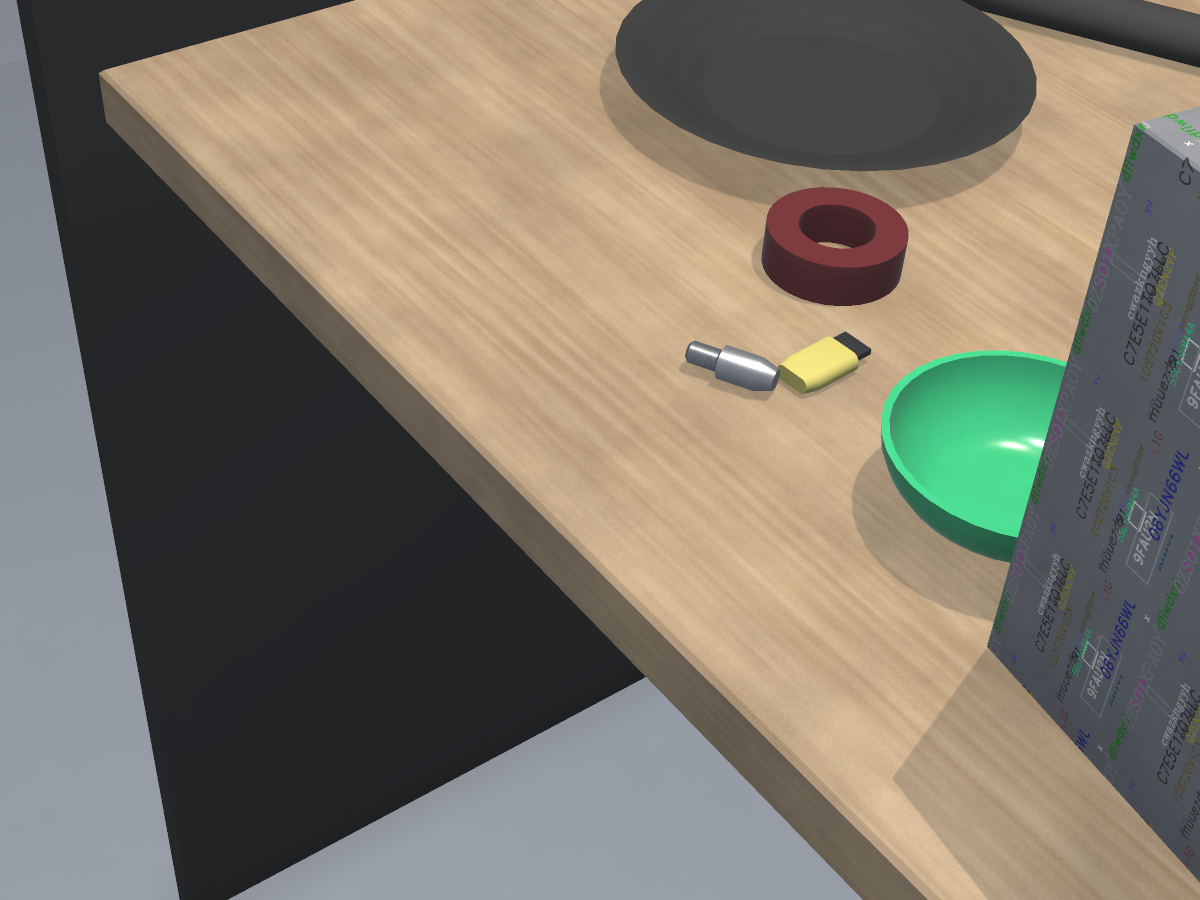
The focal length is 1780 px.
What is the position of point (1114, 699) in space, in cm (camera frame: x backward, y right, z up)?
(-52.6, 15.2, -7.4)

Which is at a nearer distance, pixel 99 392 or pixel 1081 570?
pixel 1081 570

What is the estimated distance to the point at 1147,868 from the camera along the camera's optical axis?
0.517 metres

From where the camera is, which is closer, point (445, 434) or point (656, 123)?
point (445, 434)

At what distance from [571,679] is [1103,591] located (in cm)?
98.1

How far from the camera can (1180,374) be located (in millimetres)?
462

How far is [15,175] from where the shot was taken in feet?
6.825

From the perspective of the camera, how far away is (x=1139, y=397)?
0.479 meters

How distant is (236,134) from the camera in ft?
2.605

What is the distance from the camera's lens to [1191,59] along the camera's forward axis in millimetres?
873

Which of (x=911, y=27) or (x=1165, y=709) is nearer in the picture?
(x=1165, y=709)

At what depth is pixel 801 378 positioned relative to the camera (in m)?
0.670

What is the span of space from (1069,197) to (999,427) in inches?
7.16

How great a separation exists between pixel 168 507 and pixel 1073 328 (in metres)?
0.590

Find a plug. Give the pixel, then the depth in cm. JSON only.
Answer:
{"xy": [735, 366], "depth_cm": 66.8}

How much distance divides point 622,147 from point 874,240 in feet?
0.456

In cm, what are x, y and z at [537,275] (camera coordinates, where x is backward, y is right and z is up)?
(-72.4, -2.5, 7.1)

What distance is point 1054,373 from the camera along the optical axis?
2.120 feet
